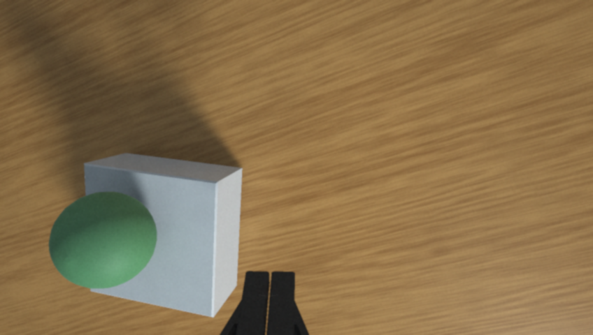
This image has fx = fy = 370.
Could you check which is nearer to the camera, the ball at <103, 240> or point <453, 95>?
Answer:
ball at <103, 240>
Could you check which is nearer to the camera, point <101, 221> or the box at <184, 226>?
Answer:
point <101, 221>
Could you check which is nearer to the camera, point <82, 331> or point <566, 79>?
Answer:
point <566, 79>
From this vantage point, how far off is point <217, 74> (centimeters)? Just the number.
Answer:
19.6
Point <249, 103> — depth (centimeters)? Just the number.
Answer:
19.5
how far the ball at <103, 240> from the box at <184, 226>
Answer in centimeters. Just the number.
Answer:
4.1
What distance separates point <215, 199> from the camera (centimeters)? Just the number.
Answer:
17.3
